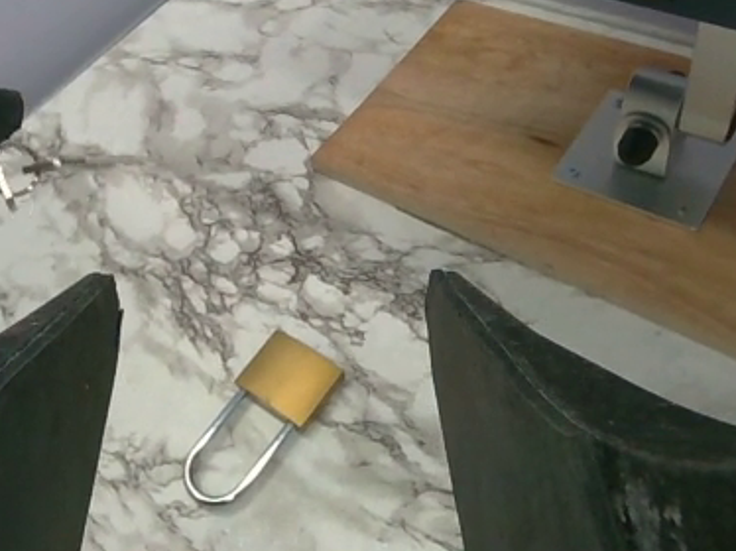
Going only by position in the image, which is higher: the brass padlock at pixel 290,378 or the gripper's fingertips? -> the gripper's fingertips
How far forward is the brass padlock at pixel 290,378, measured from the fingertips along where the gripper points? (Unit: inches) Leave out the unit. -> 5.6
